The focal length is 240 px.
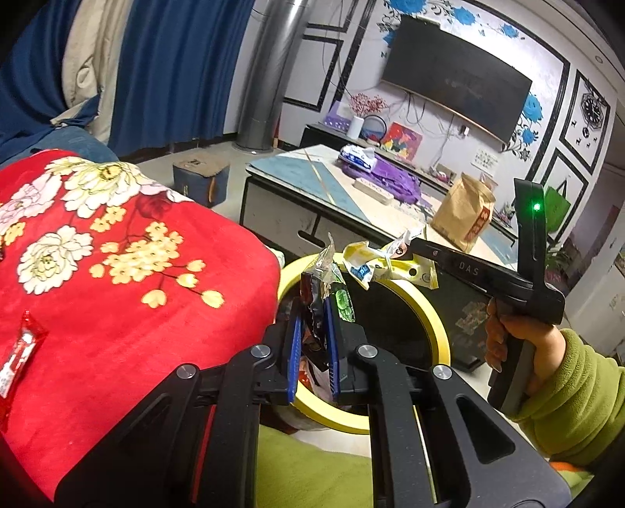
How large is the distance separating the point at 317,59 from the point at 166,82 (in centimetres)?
141.4

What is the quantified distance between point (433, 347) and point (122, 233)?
0.43m

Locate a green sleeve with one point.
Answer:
[574, 395]

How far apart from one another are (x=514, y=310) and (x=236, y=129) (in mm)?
2649

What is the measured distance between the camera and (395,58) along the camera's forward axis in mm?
1493

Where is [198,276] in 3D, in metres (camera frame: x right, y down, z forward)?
(-0.097, 0.023, 0.189)

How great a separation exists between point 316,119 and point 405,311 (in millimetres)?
2246

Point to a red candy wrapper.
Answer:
[18,354]

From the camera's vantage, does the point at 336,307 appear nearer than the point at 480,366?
Yes

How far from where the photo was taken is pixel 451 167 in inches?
69.49

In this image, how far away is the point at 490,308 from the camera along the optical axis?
0.599 feet

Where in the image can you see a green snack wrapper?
[332, 291]

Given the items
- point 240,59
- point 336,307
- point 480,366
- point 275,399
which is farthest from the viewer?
point 240,59

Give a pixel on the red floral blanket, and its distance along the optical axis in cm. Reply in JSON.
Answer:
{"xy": [117, 297], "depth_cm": 14.2}

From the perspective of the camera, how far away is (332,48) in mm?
1698

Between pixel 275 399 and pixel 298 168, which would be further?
pixel 298 168

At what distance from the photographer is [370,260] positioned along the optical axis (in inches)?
9.61

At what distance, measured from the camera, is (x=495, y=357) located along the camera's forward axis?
164mm

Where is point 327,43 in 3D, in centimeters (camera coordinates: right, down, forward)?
(14.8, -197.6, 168.4)

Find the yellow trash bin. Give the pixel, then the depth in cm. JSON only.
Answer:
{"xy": [434, 324], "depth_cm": 32.5}

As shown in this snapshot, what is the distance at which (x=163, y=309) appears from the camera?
0.15 meters

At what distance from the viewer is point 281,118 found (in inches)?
89.56
